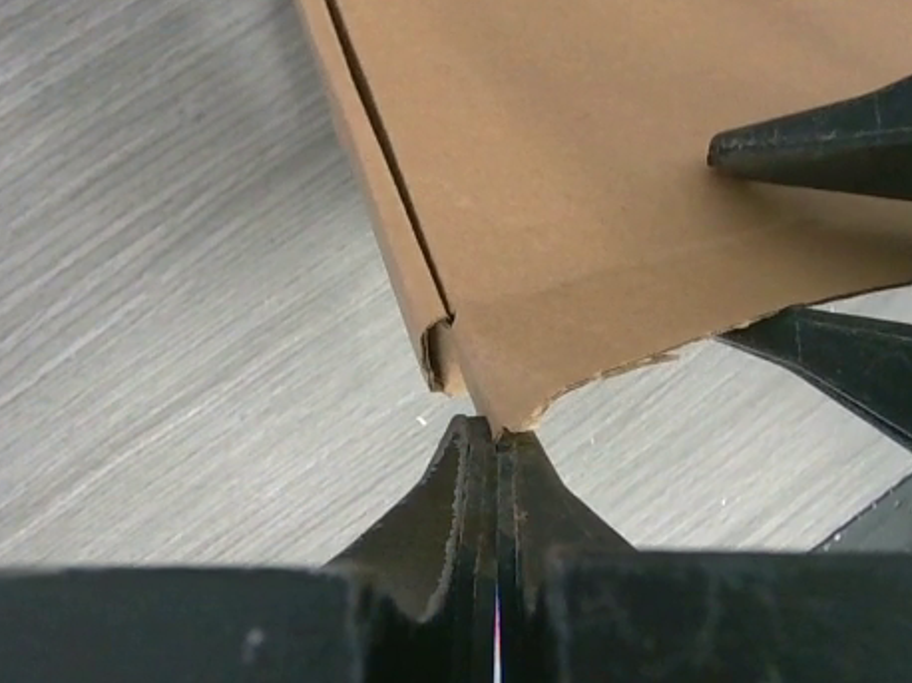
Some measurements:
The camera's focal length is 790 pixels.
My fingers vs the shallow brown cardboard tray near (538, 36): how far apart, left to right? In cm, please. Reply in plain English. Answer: Relative to the jaws, the side-to-side position of the shallow brown cardboard tray near (538, 36) is 1cm right.
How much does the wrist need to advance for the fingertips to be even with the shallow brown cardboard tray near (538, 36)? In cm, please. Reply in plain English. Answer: Projected onto the approach axis, the distance from the fingertips to the shallow brown cardboard tray near (538, 36) comes to 9cm.
